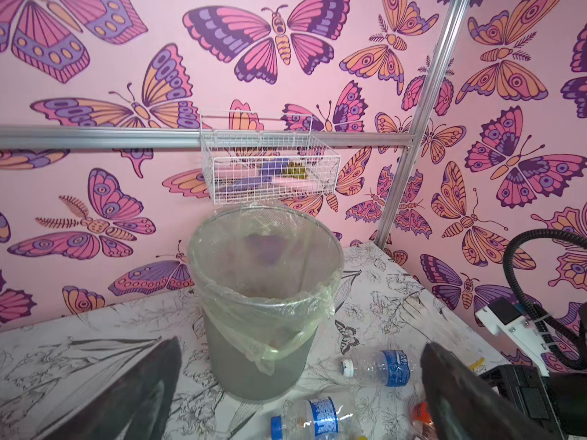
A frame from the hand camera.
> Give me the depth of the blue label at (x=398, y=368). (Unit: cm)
51.3 centimetres, roughly.
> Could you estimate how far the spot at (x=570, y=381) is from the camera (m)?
The depth is 0.270 metres.
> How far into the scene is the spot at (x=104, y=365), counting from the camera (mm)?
Depth: 514 millimetres.
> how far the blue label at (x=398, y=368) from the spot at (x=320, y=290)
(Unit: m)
~0.321 metres
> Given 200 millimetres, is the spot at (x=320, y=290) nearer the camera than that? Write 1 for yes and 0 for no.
0
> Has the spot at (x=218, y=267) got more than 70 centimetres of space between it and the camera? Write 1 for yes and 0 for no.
0
